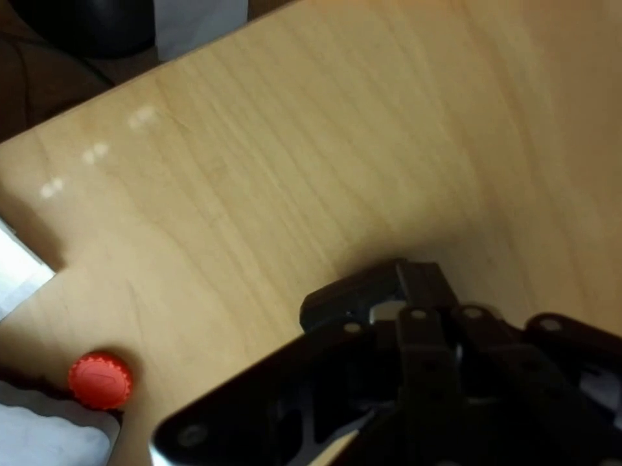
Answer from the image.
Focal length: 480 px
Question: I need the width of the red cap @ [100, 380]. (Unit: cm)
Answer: approximately 3.4 centimeters

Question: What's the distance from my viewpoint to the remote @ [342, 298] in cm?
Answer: approximately 20.0 centimeters

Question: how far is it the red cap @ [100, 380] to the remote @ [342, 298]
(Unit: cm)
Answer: approximately 13.8 centimeters

